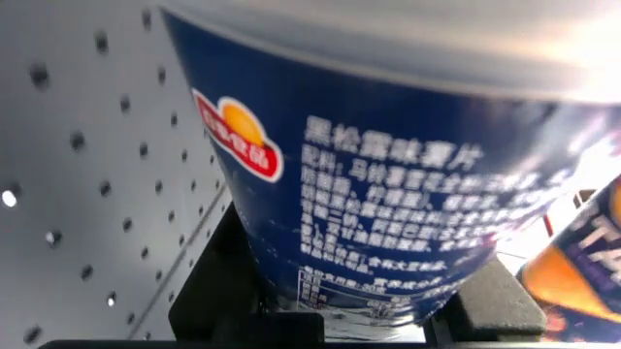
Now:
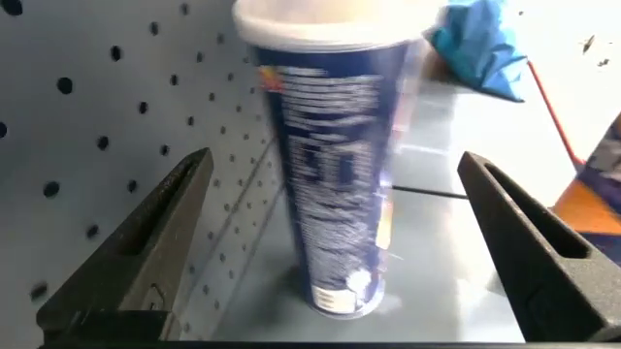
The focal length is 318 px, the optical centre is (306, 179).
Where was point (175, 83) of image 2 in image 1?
[126, 108]
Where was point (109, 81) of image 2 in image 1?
[25, 113]
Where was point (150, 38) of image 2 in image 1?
[95, 55]
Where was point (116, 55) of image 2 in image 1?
[40, 79]
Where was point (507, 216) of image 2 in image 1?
on the gripper
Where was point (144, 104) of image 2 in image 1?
[79, 136]
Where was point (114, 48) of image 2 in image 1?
[38, 70]
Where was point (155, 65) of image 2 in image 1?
[100, 88]
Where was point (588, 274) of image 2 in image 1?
on the gripper
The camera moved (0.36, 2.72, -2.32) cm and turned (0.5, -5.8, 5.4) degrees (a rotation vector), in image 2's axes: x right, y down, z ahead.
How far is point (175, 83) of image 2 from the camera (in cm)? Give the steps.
Match in image 1: (126, 108)
Lens distortion: small
Without the rotation = (126, 108) rotated by (-0.5, 5.8, -5.4) degrees = (161, 129)
Disparity in y = 129 − 83 = 46 px
Pixels from centre = 129 − 179 = -50 px
Depth = (focal length × move down − pixels from centre × move ahead) / disparity = (318 × 2.72 − (-50) × (-2.32)) / 46 = (864.96 − 116) / 46 = 748.96 / 46 = 16.3 cm
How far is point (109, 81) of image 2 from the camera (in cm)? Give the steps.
Match in image 1: (25, 113)
Lens distortion: small
Without the rotation = (25, 113) rotated by (-0.5, 5.8, -5.4) degrees = (74, 144)
Disparity in y = 144 − 81 = 63 px
Pixels from centre = 144 − 179 = -35 px
Depth = (focal length × move down − pixels from centre × move ahead) / disparity = (318 × 2.72 − (-35) × (-2.32)) / 63 = (864.96 − 81.2) / 63 = 783.76 / 63 = 12.4 cm
